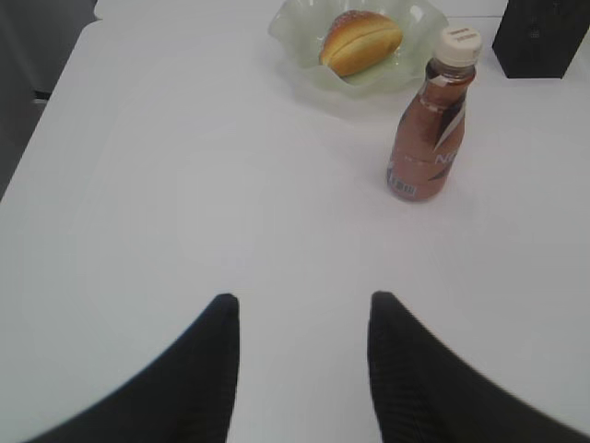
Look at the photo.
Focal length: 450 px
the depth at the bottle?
14.6 inches

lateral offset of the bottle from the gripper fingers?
4.2 inches to the right

